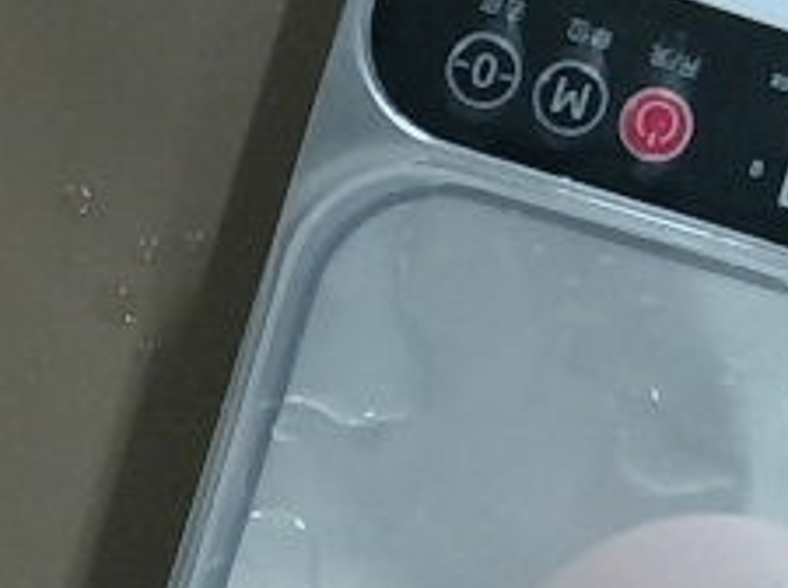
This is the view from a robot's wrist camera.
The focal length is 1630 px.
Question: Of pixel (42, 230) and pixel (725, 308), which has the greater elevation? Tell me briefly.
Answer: Pixel (725, 308) is higher.

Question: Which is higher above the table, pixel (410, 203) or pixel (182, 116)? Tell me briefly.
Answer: Pixel (410, 203) is higher.

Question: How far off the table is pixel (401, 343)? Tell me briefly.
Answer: It's 3.8 cm up.

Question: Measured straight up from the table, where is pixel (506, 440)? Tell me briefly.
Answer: It's 3.9 cm up.

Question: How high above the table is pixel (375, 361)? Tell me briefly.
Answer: Its height is 3.8 cm.

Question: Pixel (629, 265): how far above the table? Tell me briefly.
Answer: Its height is 3.9 cm.

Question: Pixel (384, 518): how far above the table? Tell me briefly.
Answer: It's 3.8 cm up.

